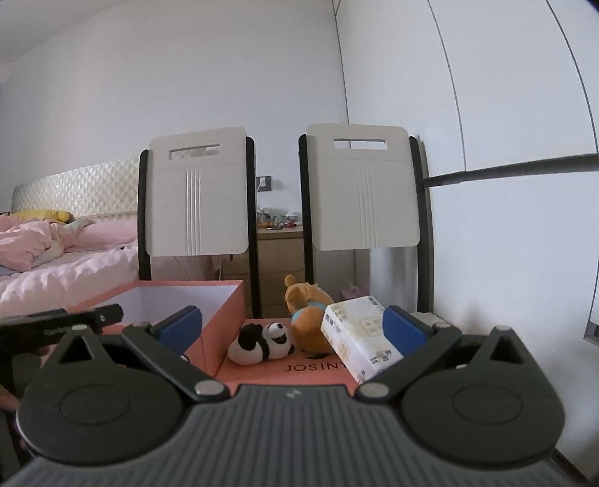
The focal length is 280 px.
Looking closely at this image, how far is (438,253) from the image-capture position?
667 millimetres

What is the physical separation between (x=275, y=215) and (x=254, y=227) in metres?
0.865

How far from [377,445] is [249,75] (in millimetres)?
1819

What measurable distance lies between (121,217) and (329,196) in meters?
1.306

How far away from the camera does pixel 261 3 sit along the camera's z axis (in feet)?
4.715

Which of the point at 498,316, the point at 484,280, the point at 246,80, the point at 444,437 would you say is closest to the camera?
the point at 444,437

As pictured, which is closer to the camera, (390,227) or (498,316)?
(498,316)

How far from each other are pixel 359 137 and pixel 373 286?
783 mm

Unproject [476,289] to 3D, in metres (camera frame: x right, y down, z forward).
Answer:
(0.391, 0.100, 0.494)

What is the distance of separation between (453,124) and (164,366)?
706mm

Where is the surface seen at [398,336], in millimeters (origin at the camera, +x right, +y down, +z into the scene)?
(45, 40, 107)

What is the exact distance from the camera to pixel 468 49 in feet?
1.330

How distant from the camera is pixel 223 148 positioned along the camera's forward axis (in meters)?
0.700

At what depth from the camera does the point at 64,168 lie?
147.1 centimetres

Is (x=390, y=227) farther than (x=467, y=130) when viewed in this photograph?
Yes

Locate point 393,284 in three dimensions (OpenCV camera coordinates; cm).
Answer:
(39.2, 16.3, 102.0)

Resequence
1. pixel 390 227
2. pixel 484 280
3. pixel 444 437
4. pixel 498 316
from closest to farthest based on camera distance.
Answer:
pixel 444 437 → pixel 498 316 → pixel 484 280 → pixel 390 227

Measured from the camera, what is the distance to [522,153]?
0.338 metres

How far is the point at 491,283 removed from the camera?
0.443 m

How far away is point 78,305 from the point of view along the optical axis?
16.57 inches

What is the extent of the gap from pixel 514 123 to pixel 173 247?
32.34 inches

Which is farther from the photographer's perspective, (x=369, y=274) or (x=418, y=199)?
(x=369, y=274)

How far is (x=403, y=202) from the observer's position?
69.7 centimetres
